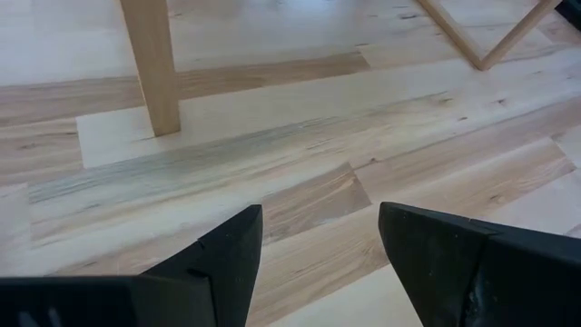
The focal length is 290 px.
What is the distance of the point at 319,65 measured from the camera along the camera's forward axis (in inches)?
11.04

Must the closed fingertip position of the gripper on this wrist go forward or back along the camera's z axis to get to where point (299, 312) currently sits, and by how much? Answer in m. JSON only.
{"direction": "forward", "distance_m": 0.076}

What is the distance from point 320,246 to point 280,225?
0.103 feet

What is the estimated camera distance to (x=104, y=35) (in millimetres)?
233

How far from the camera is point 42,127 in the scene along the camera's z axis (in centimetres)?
19.1

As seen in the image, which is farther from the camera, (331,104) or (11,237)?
(331,104)

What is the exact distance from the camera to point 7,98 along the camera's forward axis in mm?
193

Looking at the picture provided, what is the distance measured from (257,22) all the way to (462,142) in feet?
0.762

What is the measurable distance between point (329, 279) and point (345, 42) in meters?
0.233

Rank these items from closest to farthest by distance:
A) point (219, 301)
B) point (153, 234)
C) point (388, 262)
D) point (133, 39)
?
point (219, 301) → point (133, 39) → point (153, 234) → point (388, 262)

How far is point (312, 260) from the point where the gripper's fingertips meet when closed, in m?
0.103

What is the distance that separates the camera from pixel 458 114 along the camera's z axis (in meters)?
0.299

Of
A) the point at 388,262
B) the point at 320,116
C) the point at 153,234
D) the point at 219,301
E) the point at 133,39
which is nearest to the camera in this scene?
the point at 219,301

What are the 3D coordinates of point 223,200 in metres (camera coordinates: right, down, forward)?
(-0.048, 0.023, 0.203)

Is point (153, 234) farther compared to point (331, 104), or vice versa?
point (331, 104)

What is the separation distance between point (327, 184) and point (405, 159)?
3.22 inches

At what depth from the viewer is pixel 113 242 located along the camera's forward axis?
17.4 centimetres

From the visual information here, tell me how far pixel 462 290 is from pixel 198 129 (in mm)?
198

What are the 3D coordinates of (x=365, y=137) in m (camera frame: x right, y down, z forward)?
(0.063, -0.025, 0.259)

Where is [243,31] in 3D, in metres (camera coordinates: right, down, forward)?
(-0.047, -0.126, 0.274)

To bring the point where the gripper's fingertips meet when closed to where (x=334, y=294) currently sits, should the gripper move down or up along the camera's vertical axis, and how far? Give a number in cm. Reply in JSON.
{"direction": "down", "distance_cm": 6.7}

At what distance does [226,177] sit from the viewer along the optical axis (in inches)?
8.28

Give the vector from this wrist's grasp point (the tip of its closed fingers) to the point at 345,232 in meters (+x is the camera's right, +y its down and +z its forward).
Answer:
(0.028, 0.030, 0.107)

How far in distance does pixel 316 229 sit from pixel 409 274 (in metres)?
0.129

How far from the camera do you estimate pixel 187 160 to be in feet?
0.682

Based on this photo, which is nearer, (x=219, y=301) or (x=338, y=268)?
(x=219, y=301)

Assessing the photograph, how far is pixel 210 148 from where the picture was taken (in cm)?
21.6
